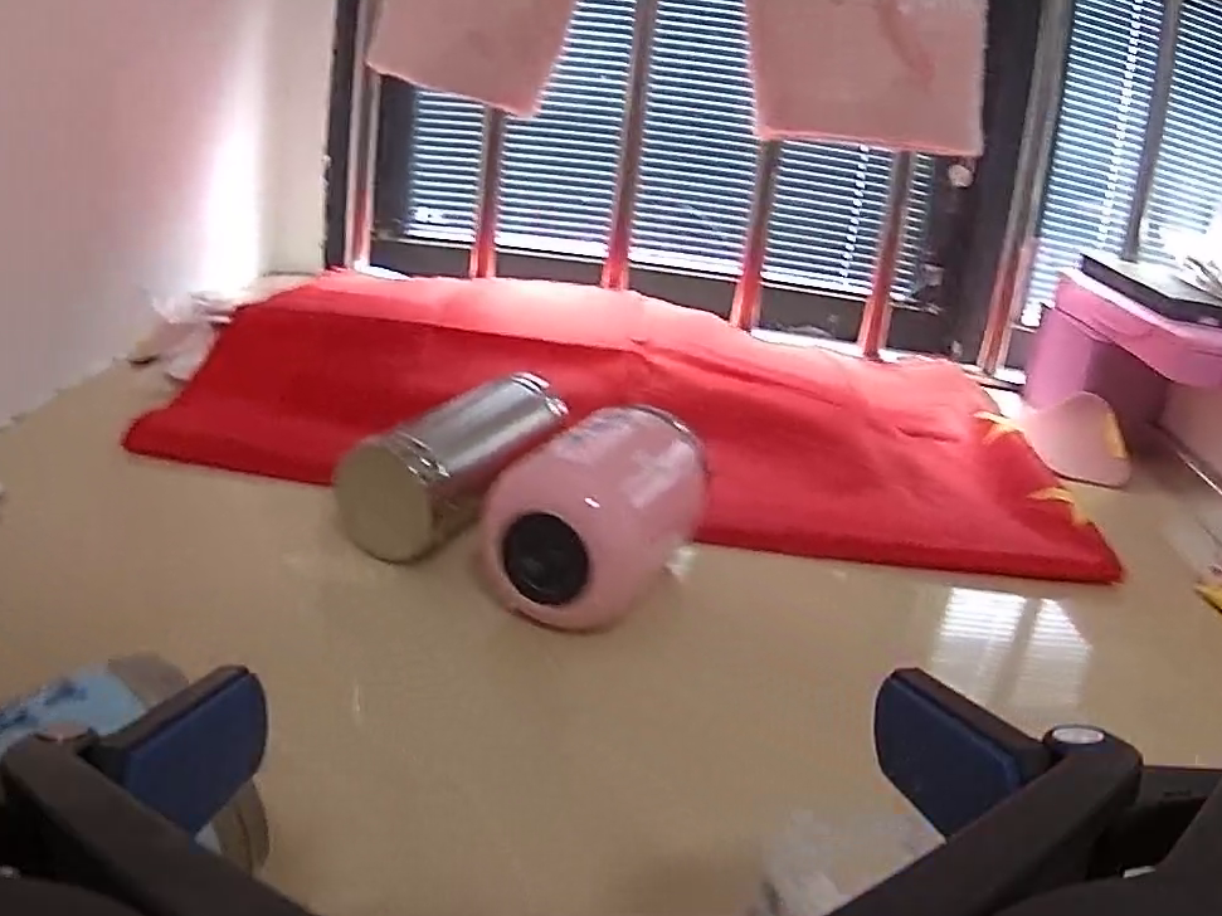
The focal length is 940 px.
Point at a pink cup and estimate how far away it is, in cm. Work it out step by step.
Location: (582, 525)
Opposite edges: (530, 453), (658, 576)
Span in pixels = sqrt((658 - 530)^2 + (576 - 453)^2) = 178 px
Actual span ≈ 8.2 cm
Distance from the camera = focal length * actual span / span in pixels = 940 * 8.2 / 178 = 43.3 cm
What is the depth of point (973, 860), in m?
0.07
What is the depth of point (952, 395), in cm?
79.3
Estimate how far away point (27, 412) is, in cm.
59.4
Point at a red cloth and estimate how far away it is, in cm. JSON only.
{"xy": [833, 457], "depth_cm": 63.0}
